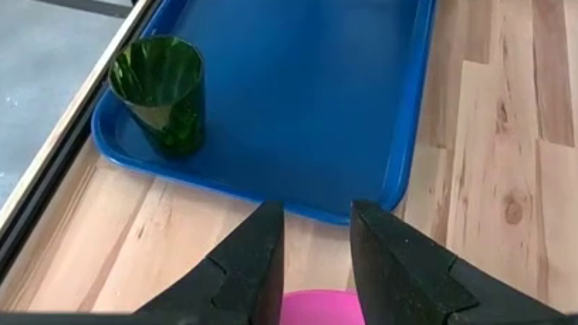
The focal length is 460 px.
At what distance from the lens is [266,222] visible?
0.09 m

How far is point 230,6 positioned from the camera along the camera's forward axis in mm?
639

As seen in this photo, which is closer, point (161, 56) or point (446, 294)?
point (446, 294)

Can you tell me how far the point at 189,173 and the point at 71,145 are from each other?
139mm

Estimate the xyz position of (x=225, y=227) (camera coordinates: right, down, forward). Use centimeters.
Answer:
(-6.6, 6.7, 47.6)

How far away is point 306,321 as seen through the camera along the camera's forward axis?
403mm

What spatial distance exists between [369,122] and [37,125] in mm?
1395

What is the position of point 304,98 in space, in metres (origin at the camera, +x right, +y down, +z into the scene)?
(0.019, -0.078, 0.559)

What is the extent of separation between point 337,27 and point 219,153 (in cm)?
25.0

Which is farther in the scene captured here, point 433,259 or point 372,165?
point 372,165

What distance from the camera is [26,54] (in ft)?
5.65

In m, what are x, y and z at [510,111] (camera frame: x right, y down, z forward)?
(0.268, -0.062, 0.556)

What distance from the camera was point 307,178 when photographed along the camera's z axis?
50.3 cm

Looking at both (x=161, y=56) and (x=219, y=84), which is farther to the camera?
(x=219, y=84)

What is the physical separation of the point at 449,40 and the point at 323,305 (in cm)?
40.3

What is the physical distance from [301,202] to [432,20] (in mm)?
316

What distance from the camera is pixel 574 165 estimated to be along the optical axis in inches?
20.46

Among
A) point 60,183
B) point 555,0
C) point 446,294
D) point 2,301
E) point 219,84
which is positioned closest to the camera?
point 446,294

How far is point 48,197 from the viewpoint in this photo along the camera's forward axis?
484mm

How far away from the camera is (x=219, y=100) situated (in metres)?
0.56

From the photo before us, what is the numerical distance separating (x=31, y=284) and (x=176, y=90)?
236mm

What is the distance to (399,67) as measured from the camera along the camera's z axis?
1.927ft

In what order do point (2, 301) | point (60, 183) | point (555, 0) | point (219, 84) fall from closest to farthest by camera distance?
point (2, 301)
point (60, 183)
point (219, 84)
point (555, 0)
